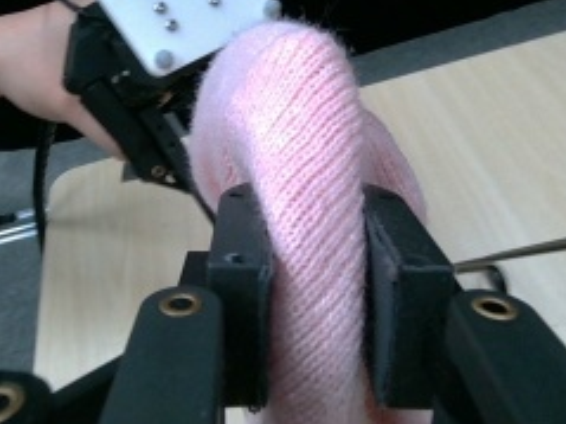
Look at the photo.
Which of the spot at <413, 150> and the cloth near <299, 174> is at the front, depth-wise?
The cloth near <299, 174>
Which is closest to the camera between the spot at <394, 129> and the spot at <17, 212>?
The spot at <394, 129>
Please determine whether the spot at <550, 363> is closer to the camera than the spot at <391, 226>. Write 1 for yes and 0 for no.
1
What's the depth to the spot at <27, 271> in centimetres?
Around 126.4 centimeters
